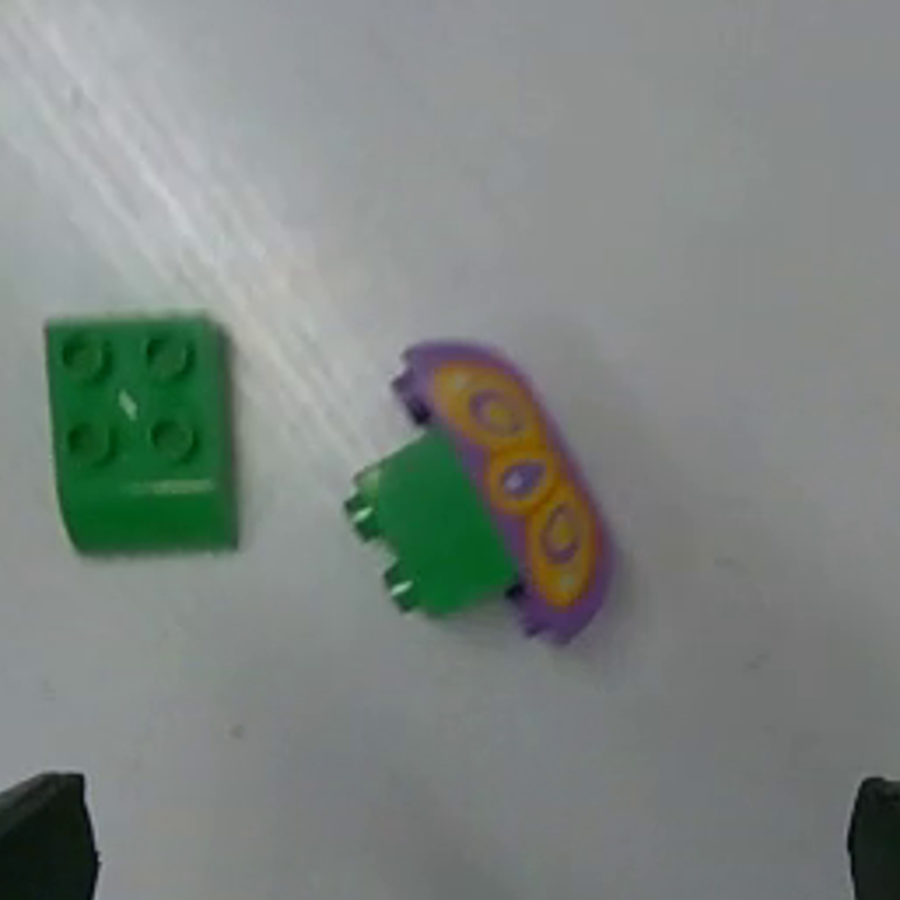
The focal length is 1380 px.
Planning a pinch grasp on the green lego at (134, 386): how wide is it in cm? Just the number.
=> 3.4
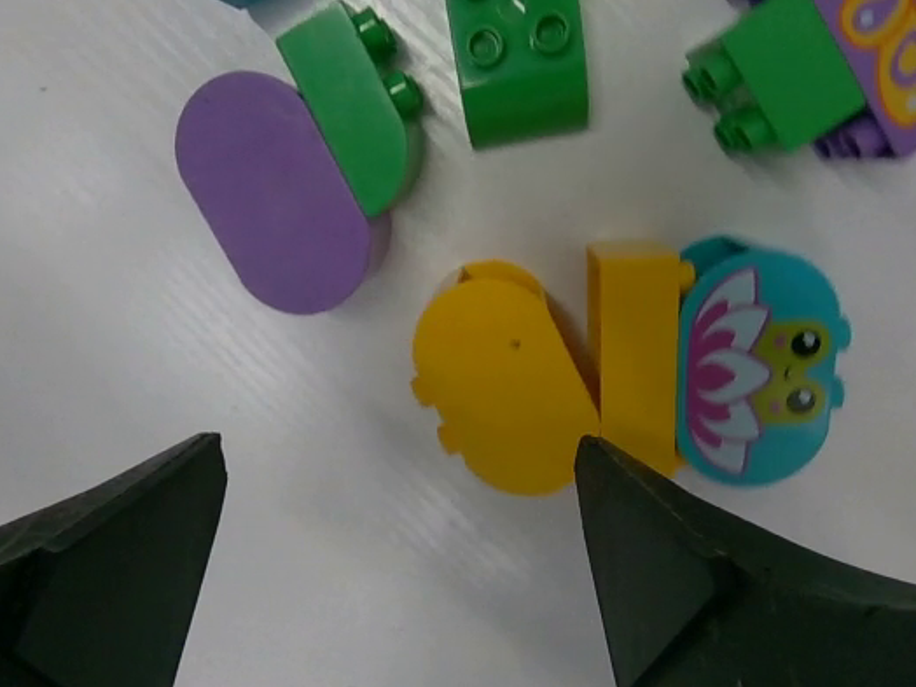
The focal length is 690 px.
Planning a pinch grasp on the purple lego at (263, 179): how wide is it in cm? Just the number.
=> 3.7
